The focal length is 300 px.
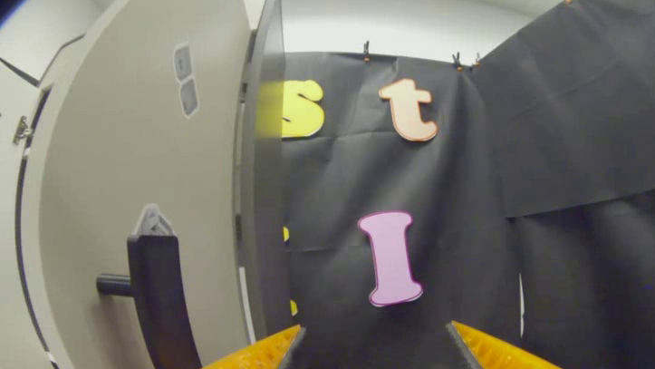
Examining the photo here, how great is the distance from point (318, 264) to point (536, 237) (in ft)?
2.232

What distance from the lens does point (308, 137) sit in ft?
3.016

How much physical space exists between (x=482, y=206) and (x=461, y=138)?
0.282m

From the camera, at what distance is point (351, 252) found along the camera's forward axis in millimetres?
809

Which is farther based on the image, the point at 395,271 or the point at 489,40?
the point at 489,40

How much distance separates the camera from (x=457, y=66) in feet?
3.468

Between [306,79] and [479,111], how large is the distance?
654 millimetres

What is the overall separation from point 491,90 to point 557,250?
2.275 feet

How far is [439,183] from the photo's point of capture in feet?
2.846

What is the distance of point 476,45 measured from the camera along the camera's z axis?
3.585 ft

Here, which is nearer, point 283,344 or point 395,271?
point 283,344

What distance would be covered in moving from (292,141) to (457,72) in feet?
2.447

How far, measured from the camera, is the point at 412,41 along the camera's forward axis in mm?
1100

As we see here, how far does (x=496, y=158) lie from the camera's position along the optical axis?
89.8 cm

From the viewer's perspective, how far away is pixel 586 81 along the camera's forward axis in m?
0.507

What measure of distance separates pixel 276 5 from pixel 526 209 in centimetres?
91.5

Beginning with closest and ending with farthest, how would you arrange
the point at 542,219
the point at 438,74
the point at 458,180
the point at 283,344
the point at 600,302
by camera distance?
the point at 283,344
the point at 600,302
the point at 542,219
the point at 458,180
the point at 438,74

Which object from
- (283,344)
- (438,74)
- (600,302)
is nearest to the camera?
(283,344)

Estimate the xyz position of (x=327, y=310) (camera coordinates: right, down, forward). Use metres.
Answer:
(-0.008, 0.405, 0.761)

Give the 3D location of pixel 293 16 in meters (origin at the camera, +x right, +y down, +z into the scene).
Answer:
(-0.184, -0.888, 1.140)

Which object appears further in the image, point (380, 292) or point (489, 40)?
point (489, 40)

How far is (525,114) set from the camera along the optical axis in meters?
0.759

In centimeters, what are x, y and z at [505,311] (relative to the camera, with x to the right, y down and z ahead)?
(58.8, 47.3, 75.3)
